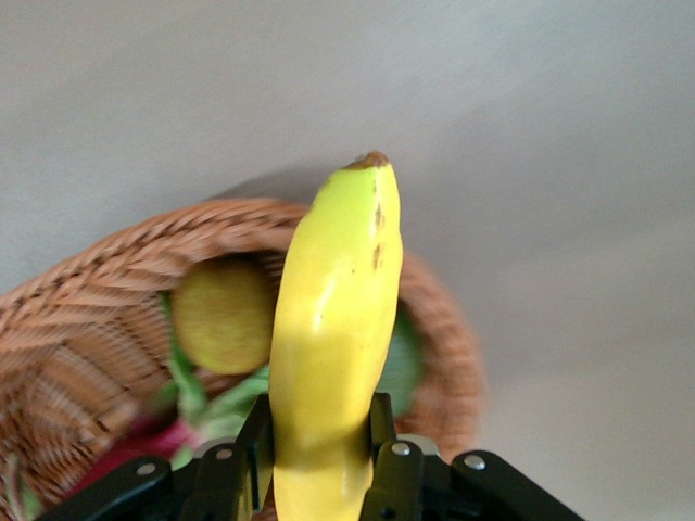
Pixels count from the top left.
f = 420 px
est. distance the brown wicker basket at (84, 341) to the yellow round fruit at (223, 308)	12 centimeters
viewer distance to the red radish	27 centimeters
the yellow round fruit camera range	22 centimeters
